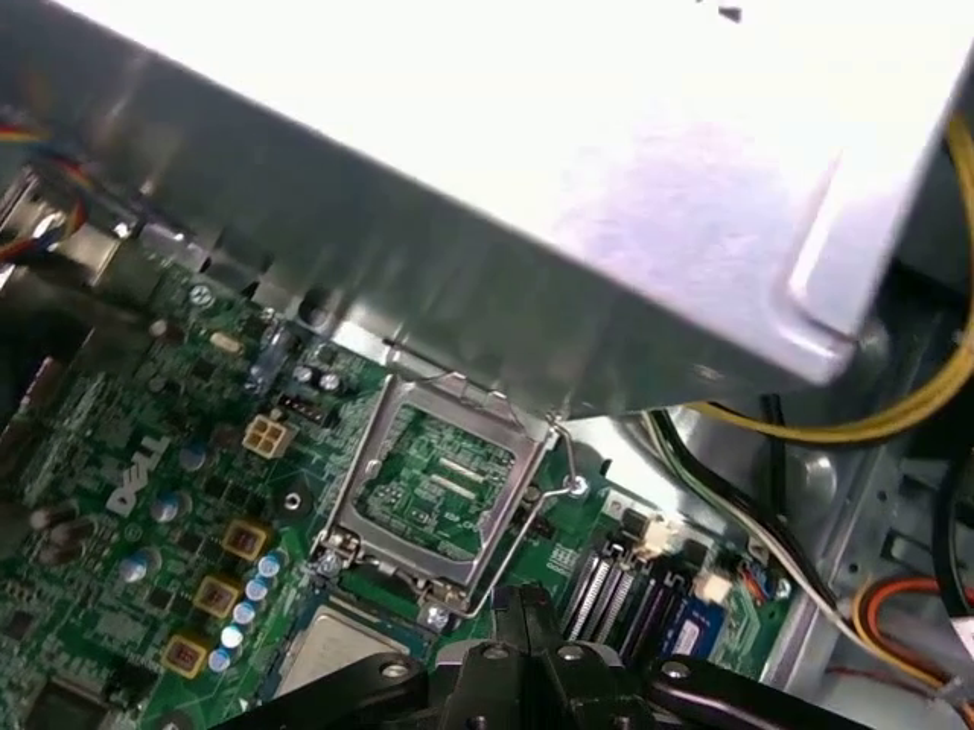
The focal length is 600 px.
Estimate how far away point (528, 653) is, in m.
0.11
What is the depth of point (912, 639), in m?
0.16
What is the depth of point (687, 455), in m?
0.19
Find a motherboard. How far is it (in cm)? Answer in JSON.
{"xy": [248, 508], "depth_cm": 18.6}
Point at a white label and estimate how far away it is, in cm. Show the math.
Position in the image: (124, 501)
Edge pixels: (115, 511), (156, 440)
Size in the image = sqrt((156 - 115)^2 + (511 - 440)^2) = 82 px
Real size ≈ 2.5 cm
Depth = focal length * real size / size in the image = 600 * 2.5 / 82 = 18.3 cm
